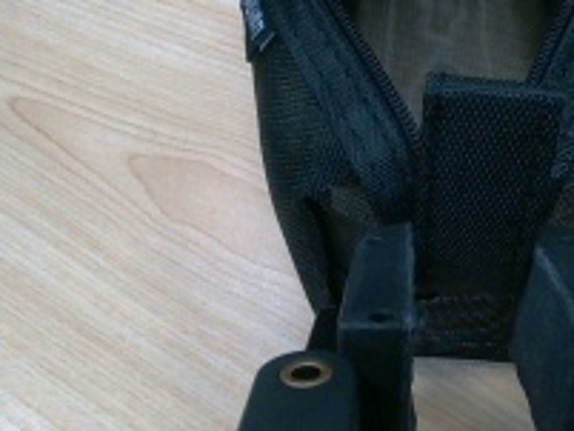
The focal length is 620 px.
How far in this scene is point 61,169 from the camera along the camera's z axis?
0.697 ft

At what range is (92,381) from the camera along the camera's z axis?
158mm

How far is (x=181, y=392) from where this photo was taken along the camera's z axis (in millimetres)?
152

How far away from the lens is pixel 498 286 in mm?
91

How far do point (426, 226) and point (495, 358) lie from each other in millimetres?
60

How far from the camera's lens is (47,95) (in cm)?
24.0

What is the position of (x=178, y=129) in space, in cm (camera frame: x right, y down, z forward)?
(-3.4, -2.8, 21.7)

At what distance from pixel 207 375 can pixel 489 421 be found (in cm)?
6.8

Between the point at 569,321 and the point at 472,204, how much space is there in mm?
22

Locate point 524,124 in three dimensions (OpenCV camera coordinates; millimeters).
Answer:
(31, -12, 77)

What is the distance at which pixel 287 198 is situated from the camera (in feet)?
0.325

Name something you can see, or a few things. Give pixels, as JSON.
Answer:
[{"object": "black mesh pouch", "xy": [458, 92]}]

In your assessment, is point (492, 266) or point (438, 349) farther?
point (438, 349)

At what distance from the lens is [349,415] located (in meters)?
0.064

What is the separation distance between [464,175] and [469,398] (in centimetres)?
7.4

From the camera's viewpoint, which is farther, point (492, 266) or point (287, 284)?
point (287, 284)

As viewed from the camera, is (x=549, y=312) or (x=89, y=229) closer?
(x=549, y=312)

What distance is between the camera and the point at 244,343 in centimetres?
15.8
